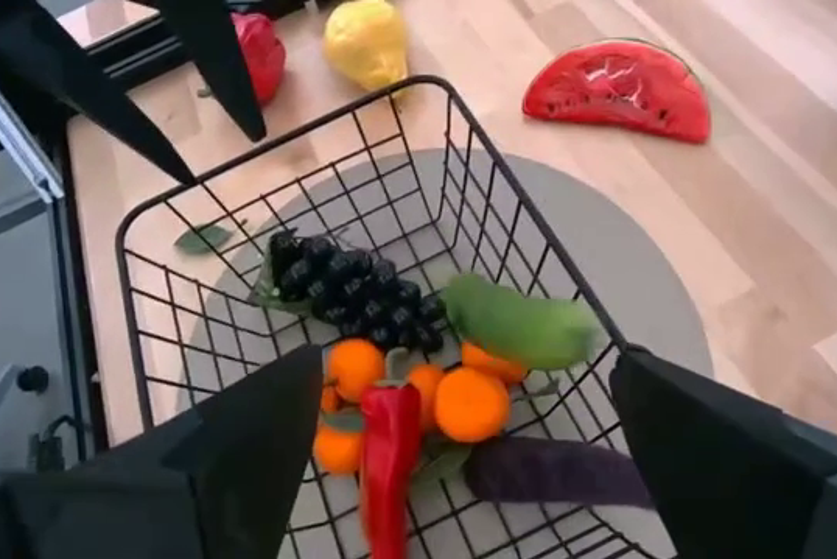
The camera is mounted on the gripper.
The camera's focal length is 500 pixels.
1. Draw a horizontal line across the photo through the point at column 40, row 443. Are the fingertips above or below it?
above
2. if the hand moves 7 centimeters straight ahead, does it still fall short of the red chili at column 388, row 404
yes
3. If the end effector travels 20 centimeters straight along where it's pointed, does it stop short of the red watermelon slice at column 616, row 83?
yes
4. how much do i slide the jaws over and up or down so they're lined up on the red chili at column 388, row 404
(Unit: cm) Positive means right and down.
-3.2, 11.3
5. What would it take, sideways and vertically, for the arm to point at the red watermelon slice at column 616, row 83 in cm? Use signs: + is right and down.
14.5, -6.1
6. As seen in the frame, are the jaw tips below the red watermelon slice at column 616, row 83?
yes
